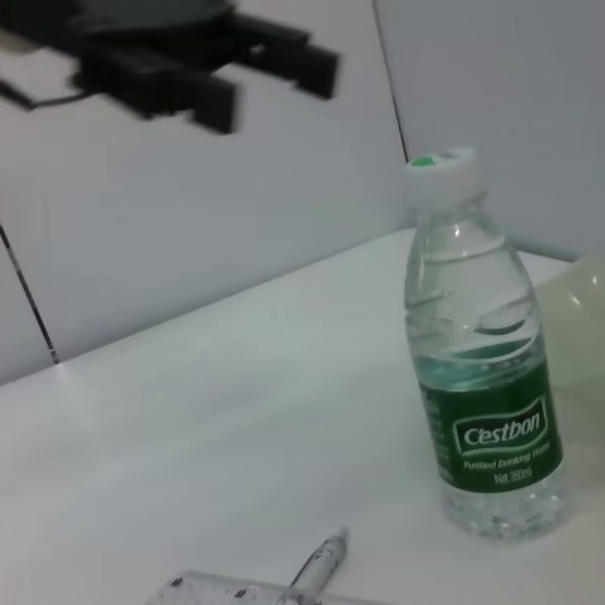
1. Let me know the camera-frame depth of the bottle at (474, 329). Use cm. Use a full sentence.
Measured from the camera, the bottle at (474, 329) is 37.9 cm away.
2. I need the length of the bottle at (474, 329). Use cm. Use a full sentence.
The estimated length of the bottle at (474, 329) is 17.6 cm.
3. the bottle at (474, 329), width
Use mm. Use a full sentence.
The estimated width of the bottle at (474, 329) is 56 mm.
